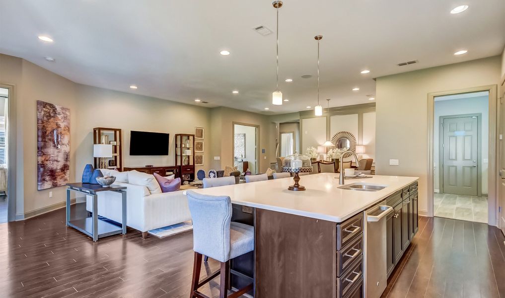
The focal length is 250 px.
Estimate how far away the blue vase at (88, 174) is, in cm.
402.3
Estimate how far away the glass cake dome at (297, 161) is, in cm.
232.8
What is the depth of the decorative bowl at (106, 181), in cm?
366.2
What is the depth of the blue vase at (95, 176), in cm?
393.4
